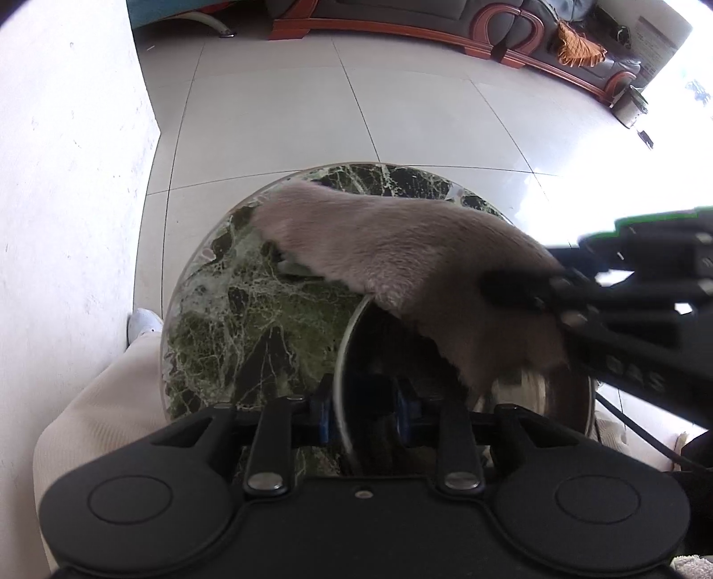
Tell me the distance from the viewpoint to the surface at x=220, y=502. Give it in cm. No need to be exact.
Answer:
I'd say 5 cm.
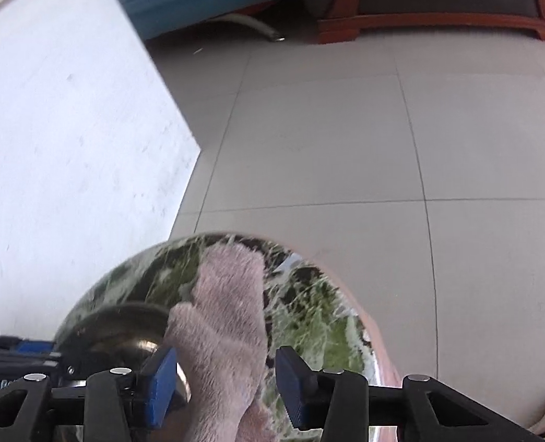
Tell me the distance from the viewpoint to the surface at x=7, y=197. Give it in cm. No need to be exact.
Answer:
I'd say 57 cm.
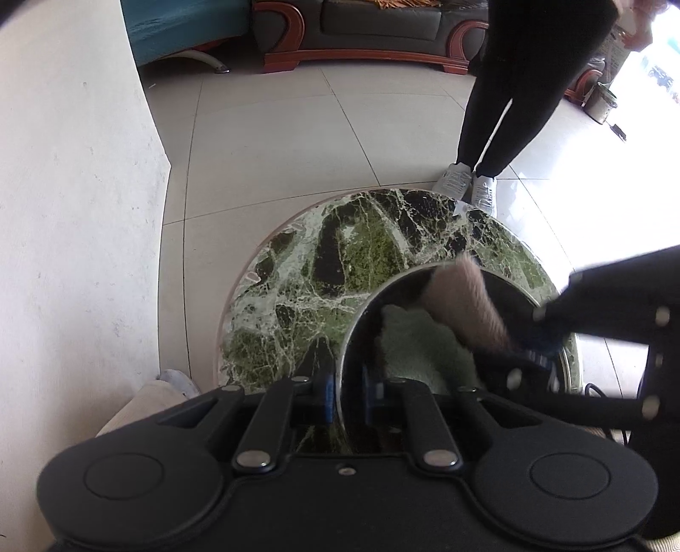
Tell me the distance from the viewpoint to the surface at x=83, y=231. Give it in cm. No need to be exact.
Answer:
I'd say 40 cm.
